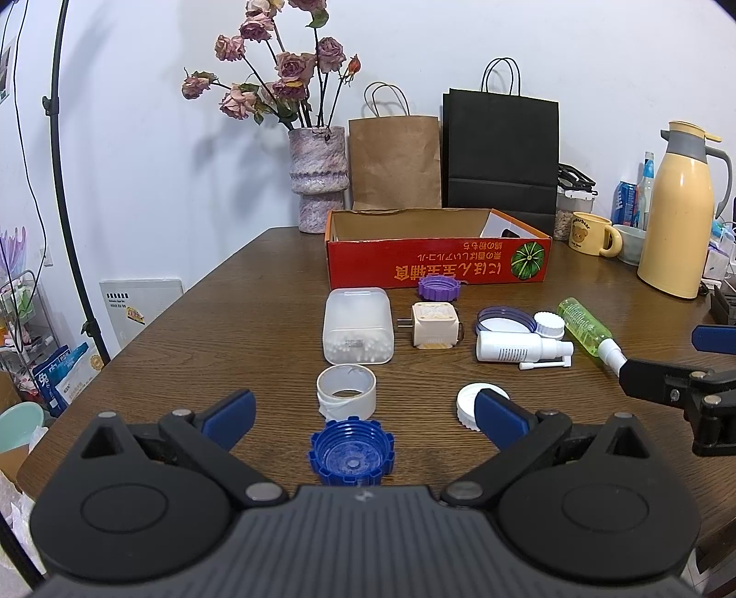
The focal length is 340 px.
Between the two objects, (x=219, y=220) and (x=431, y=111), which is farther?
(x=219, y=220)

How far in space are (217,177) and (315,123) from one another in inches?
12.38

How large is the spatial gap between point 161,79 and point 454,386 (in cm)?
107.7

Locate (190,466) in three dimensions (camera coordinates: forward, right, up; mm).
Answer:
(70, -43, -39)

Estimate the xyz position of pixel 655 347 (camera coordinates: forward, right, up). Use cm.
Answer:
(30.8, 35.4, -4.9)

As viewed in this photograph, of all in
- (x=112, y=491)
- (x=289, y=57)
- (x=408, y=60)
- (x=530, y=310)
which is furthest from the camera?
(x=408, y=60)

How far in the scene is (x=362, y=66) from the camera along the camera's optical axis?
67.7 centimetres

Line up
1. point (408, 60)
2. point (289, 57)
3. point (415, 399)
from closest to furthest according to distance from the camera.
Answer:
point (415, 399) → point (289, 57) → point (408, 60)

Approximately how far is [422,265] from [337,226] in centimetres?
25.5

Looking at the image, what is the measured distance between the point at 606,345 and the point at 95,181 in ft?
4.538

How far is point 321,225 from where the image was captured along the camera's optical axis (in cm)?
75.4

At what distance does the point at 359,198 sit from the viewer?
0.782 m

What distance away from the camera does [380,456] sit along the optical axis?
203mm

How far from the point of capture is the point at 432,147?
70.2cm

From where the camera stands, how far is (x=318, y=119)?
2.095 ft

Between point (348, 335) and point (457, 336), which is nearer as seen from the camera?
point (348, 335)

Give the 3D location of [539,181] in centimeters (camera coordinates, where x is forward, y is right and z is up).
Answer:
(65.1, 38.0, 27.7)

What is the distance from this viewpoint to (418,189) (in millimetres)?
731

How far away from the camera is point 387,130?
0.701m

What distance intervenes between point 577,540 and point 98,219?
1.358 meters

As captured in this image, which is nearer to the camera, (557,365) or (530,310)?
(557,365)

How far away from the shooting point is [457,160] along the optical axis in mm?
662

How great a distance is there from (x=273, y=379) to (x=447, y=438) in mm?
160
